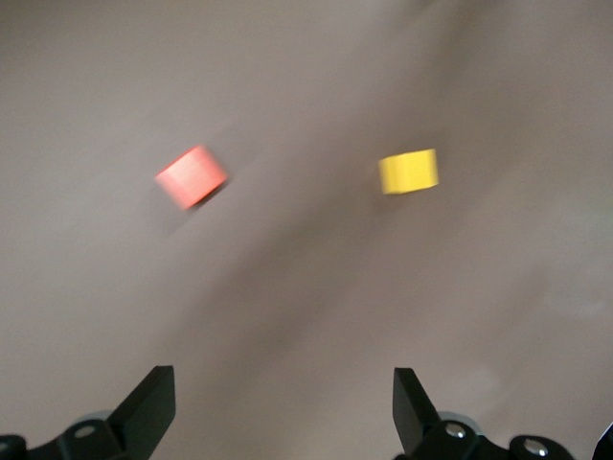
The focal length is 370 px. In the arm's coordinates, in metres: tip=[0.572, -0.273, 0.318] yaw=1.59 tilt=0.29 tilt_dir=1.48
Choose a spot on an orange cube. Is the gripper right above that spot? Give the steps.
Orange cube: pixel (191, 176)
Going straight down, the gripper lands at: (229, 254)
Gap right in the picture: about -0.040 m
Gap up in the picture: about 0.098 m
Picture right, in the arm's axes = (cos(yaw), sin(yaw)) = (cos(1.59), sin(1.59)) = (-0.019, 1.000)
Picture up, in the arm's axes = (-sin(yaw), cos(yaw)) = (-1.000, -0.019)
Move = gap right * picture right + gap up * picture up = -0.040 * (-0.019, 1.000) + 0.098 * (-1.000, -0.019) = (-0.097, -0.042) m
New position = tip + move = (0.572, -0.273) + (-0.097, -0.042) = (0.475, -0.315) m
Length of the move = sqrt((-0.097)^2 + (-0.042)^2) = 0.106 m
Lined up (within 0.02 m)? 0.106 >= 0.02, so no
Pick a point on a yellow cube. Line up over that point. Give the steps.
Yellow cube: pixel (408, 172)
Going straight down, the gripper lands at: (229, 254)
Gap right in the picture: about 0.243 m
Gap up in the picture: about 0.100 m
Picture right, in the arm's axes = (cos(yaw), sin(yaw)) = (cos(1.59), sin(1.59)) = (-0.019, 1.000)
Picture up, in the arm's axes = (-sin(yaw), cos(yaw)) = (-1.000, -0.019)
Move = gap right * picture right + gap up * picture up = 0.243 * (-0.019, 1.000) + 0.100 * (-1.000, -0.019) = (-0.105, 0.241) m
New position = tip + move = (0.572, -0.273) + (-0.105, 0.241) = (0.467, -0.032) m
Length of the move = sqrt((-0.105)^2 + 0.241^2) = 0.263 m
Lined up already (within 0.02 m)? 0.263 >= 0.02, so no
